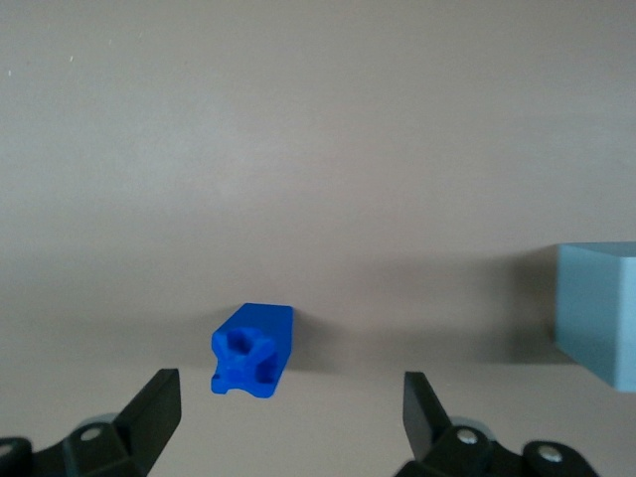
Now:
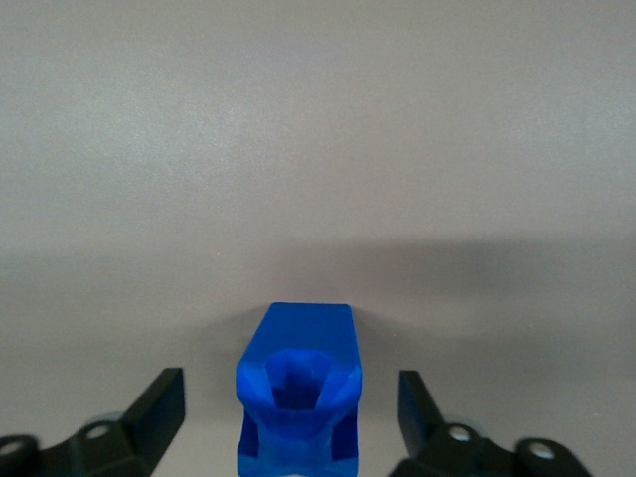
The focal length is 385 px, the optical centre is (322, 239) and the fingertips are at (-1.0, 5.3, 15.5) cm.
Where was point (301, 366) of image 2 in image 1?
[248, 337]
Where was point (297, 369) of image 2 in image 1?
[246, 338]
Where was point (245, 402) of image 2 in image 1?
[216, 352]
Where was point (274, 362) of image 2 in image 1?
[233, 334]
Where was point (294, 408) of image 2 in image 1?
[238, 355]
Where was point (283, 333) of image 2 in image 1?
[242, 320]
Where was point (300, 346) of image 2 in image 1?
[249, 326]
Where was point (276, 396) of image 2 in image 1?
[231, 349]
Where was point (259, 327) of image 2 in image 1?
[230, 316]
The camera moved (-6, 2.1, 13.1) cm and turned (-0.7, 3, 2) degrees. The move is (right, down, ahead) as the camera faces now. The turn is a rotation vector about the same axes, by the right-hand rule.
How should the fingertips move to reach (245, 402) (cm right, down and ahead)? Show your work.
Same point in image 1: (216, 352)
Lens distortion: small
Without the rotation = (216, 352) rotated by (0.7, -3, -2) degrees = (198, 353)
Parallax in y = 353 − 402 = -49 px
Pixels from centre = 353 − 239 = 114 px
Depth = (focal length × move down − pixels from centre × move ahead) ÷ parallax = (385 × 2.1 − 114 × 13.1) ÷ (-49) = (808.5 − 1493.4) ÷ (-49) = -684.9 ÷ (-49) = 14.0 cm
Right of the camera = (x − centre x) × depth ÷ focal length = (245 − 322) × 14.0 ÷ 385 = -2.8 cm
Down from the camera = (y − centre y) × depth ÷ focal length = (402 − 239) × 14.0 ÷ 385 = 5.9 cm
Offset = (right, down, depth) − fingertips = (-2.8, 5.9, 14.0) − (-1.0, 5.3, 15.5) = (-1.8, 0.6, -1.5) cm
Would the fingertips close on that exact spot? yes
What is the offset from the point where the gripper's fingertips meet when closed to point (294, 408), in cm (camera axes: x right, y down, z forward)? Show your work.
Same point in image 1: (238, 355)
Lens distortion: small
Without the rotation = (238, 355) rotated by (0.7, -3, -2) degrees = (221, 355)
Parallax in x = 221 − 294 = -73 px
Pixels from centre = 221 − 322 = -101 px
Depth = (focal length × move right − pixels from centre × move ahead) ÷ parallax = (385 × (-6) − (-101) × 13.1) ÷ (-73) = (-2310 − (-1323.1)) ÷ (-73) = -986.9 ÷ (-73) = 13.5 cm
Right of the camera = (x − centre x) × depth ÷ focal length = (294 − 322) × 13.5 ÷ 385 = -1.0 cm
Down from the camera = (y − centre y) × depth ÷ focal length = (408 − 239) × 13.5 ÷ 385 = 5.9 cm
Offset = (right, down, depth) − fingertips = (-1.0, 5.9, 13.5) − (-1.0, 5.3, 15.5) = (0.0, 0.6, -2.0) cm
Would the fingertips close on that exact spot? yes
